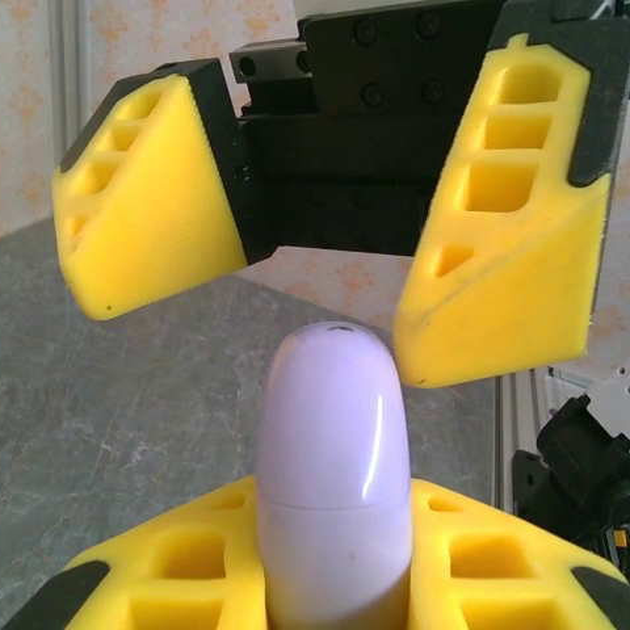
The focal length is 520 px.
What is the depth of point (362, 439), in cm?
6.0
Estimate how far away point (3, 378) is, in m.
0.500
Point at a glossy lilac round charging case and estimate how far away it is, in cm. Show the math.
Pixel: (335, 473)
Edges: (256, 478), (410, 474)
Apparent size = sqrt((410 - 256)^2 + (478 - 474)^2) = 154 px
Physical size: about 1.9 cm
Depth = focal length * physical size / apparent size = 520 * 1.9 / 154 = 6.4 cm
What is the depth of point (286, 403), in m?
0.064
